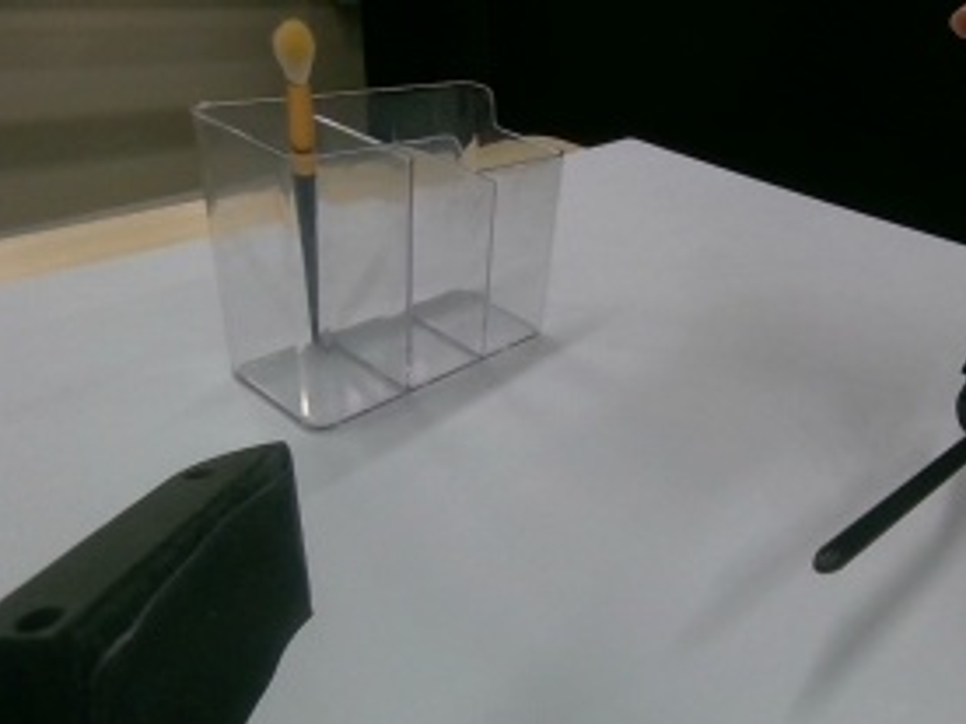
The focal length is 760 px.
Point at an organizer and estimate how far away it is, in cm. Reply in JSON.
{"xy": [432, 201], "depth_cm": 26.6}
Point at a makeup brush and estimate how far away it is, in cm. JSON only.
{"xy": [292, 43], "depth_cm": 18.9}
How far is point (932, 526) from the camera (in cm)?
28.3
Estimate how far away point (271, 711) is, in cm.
18.4
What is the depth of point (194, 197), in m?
1.554
